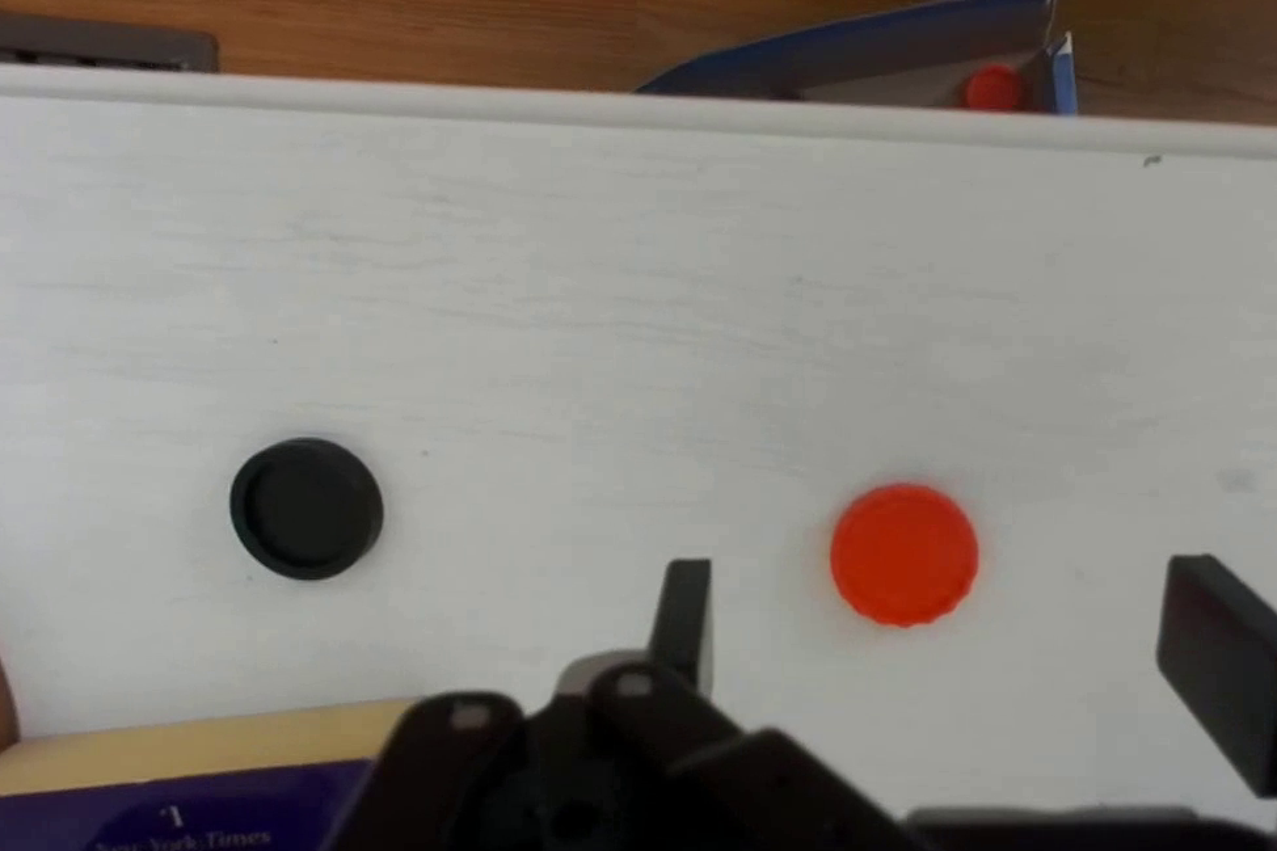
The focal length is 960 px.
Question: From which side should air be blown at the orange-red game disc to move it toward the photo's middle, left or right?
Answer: Right

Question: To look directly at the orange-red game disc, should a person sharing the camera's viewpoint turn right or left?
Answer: Right

